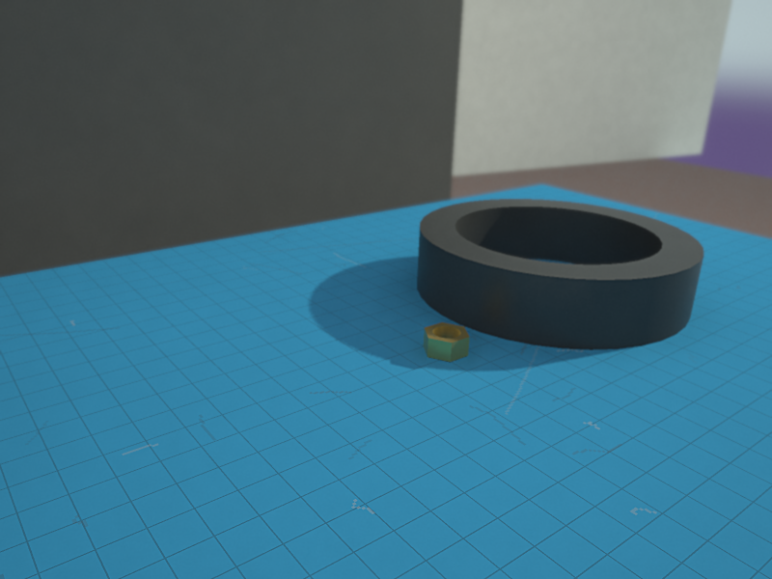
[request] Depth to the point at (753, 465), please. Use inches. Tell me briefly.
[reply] That's 6.0 inches.
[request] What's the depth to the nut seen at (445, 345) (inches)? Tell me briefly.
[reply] 7.7 inches or so.
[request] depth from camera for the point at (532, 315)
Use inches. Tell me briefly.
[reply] 8.1 inches.
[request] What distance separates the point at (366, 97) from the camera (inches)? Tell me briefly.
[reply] 17.7 inches, roughly.
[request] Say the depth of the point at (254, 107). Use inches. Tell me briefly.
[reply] It's 15.8 inches away.
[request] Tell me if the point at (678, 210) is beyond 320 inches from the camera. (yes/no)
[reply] No.
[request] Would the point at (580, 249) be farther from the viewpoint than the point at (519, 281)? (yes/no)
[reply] Yes.
